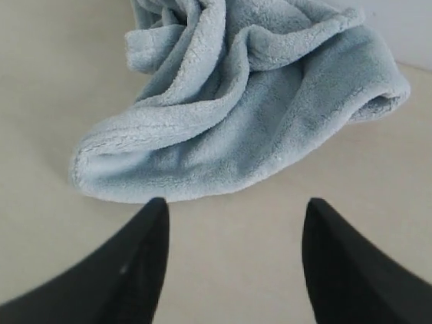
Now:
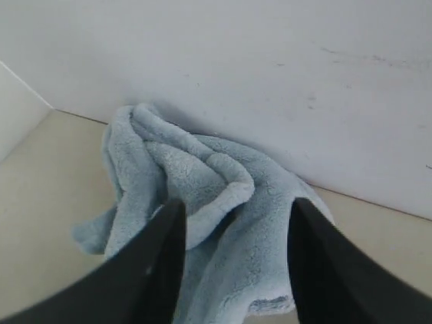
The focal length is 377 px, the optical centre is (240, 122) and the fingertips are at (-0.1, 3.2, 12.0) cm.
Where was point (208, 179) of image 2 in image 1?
[295, 11]
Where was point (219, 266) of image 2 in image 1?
[323, 77]
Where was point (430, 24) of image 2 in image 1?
out of view
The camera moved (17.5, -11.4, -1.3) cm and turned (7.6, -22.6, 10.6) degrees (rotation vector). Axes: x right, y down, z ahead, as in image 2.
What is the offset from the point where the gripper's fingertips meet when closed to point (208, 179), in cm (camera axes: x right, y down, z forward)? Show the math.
Match in image 1: (295, 11)
Lens distortion: small
Without the rotation = (295, 11) rotated by (-7.6, 22.6, -10.6) degrees = (439, 29)
Disparity in x = 439 - 208 = 231 px
Pixels from centre = 439 - 240 = 199 px
Depth = (focal length * move right - pixels from centre * move ahead) / disparity = (377 * 17.5 - 199 * (-1.3)) / 231 = (6597.5 - (-258.7)) / 231 = 6856.2 / 231 = 29.7 cm
Right of the camera = (x - centre x) * depth / focal length = (208 - 240) * 29.7 / 377 = -2.5 cm
Down from the camera = (y - centre y) * depth / focal length = (179 - 122) * 29.7 / 377 = 4.5 cm
From the fingertips = (right, down, depth) - fingertips = (-2.5, 4.5, 29.7) - (-0.1, 3.2, 12.0) = (-2.4, 1.3, 17.7) cm
Between the fingers? no
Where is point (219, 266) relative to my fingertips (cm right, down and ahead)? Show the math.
Match in image 1: (323, 77)
Lens distortion: small
Without the rotation = (323, 77) rotated by (-7.6, 22.6, -10.6) degrees = (494, 91)
Disparity in x = 494 - 219 = 275 px
Pixels from centre = 494 - 240 = 254 px
Depth = (focal length * move right - pixels from centre * move ahead) / disparity = (377 * 17.5 - 254 * (-1.3)) / 275 = (6597.5 - (-330.2)) / 275 = 6927.7 / 275 = 25.2 cm
Right of the camera = (x - centre x) * depth / focal length = (219 - 240) * 25.2 / 377 = -1.4 cm
Down from the camera = (y - centre y) * depth / focal length = (266 - 122) * 25.2 / 377 = 9.6 cm
From the fingertips = (right, down, depth) - fingertips = (-1.4, 9.6, 25.2) - (-0.1, 3.2, 12.0) = (-1.3, 6.4, 13.2) cm
Between the fingers? no
